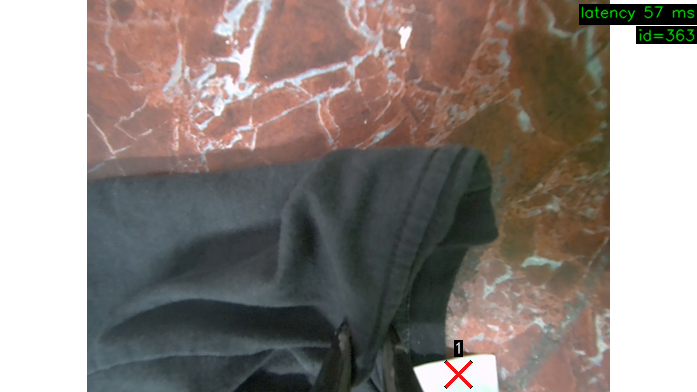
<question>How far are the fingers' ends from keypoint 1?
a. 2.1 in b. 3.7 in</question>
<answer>a</answer>
